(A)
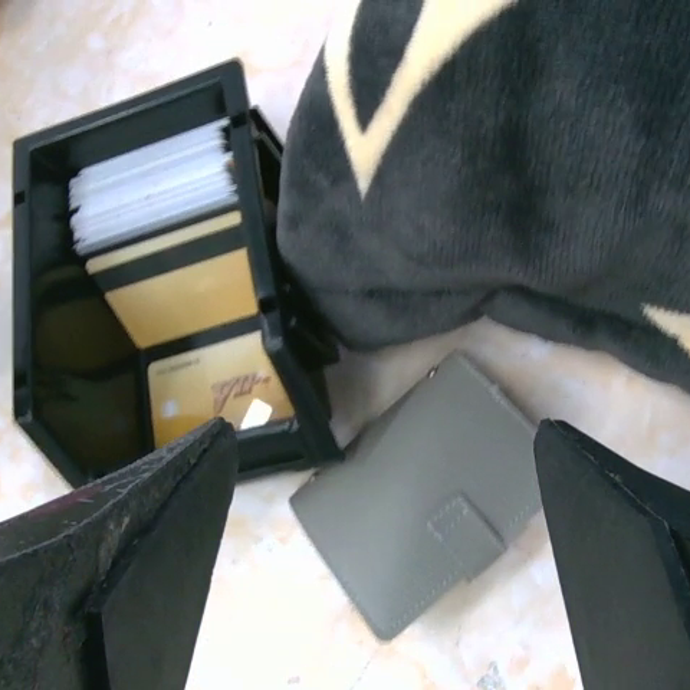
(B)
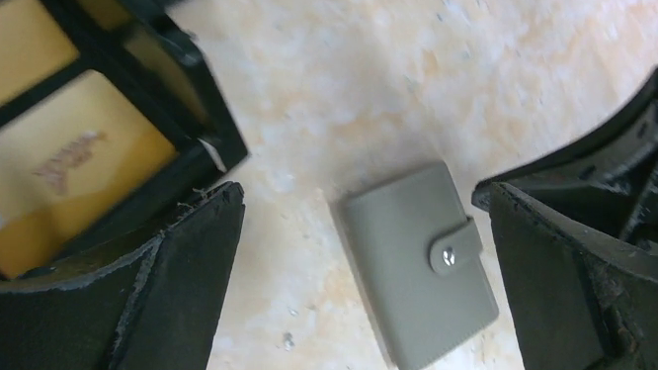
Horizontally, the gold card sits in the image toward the left.
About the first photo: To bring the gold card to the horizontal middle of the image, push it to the right.
